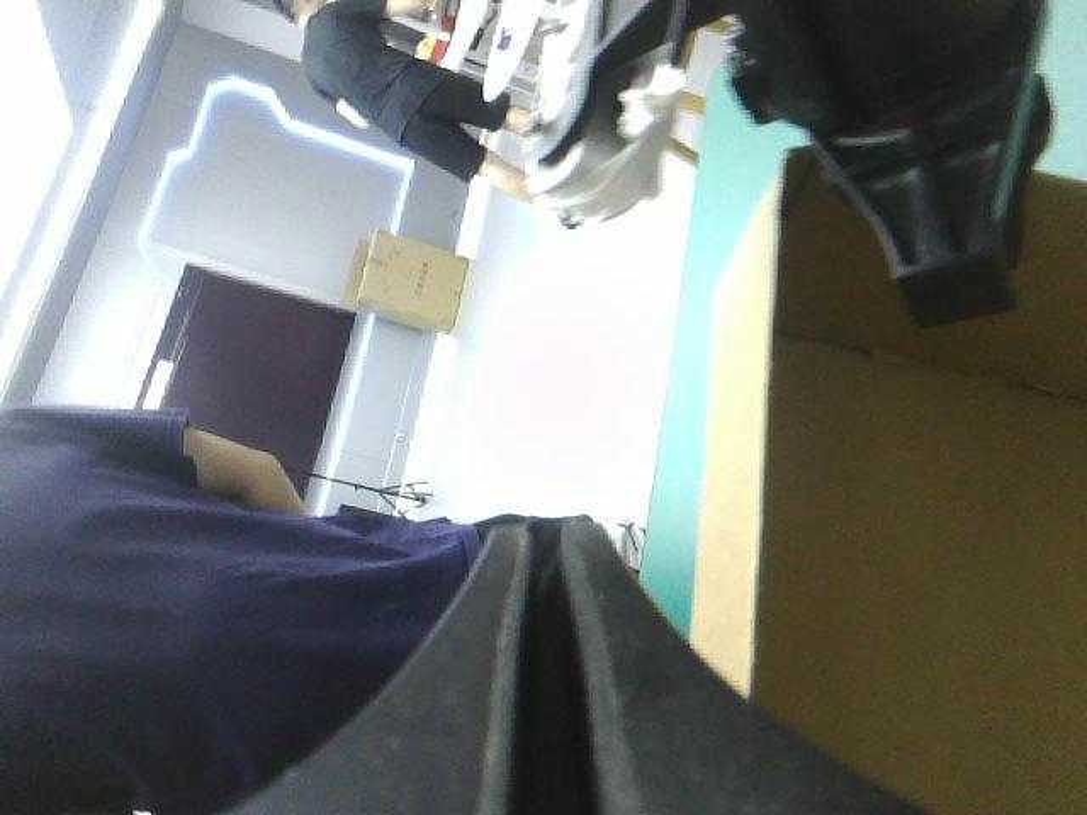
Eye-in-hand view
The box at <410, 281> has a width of 71.1 centimeters.
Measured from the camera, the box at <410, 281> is 532.8 centimeters away.
